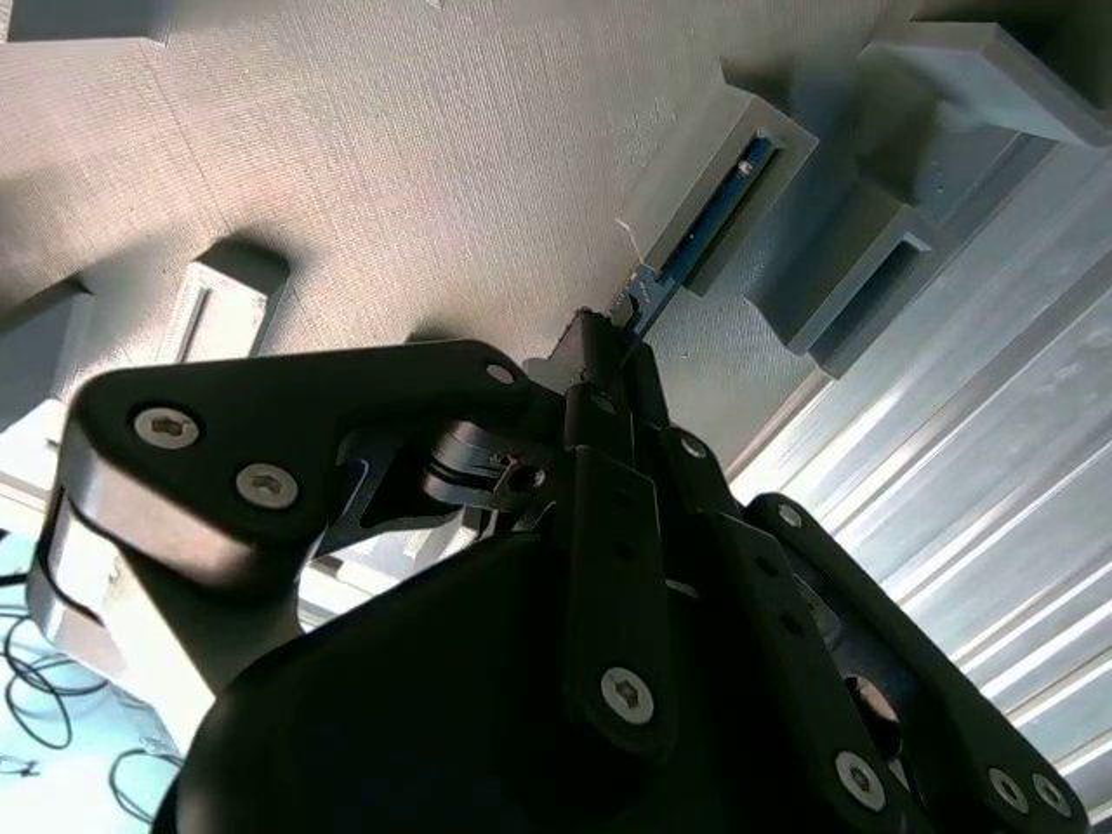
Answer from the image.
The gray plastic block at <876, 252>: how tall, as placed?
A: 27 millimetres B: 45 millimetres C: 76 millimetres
A
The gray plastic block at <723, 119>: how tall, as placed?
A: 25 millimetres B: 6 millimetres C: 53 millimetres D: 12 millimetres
A
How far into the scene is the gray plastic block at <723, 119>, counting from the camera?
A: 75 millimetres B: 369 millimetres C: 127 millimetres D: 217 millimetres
C
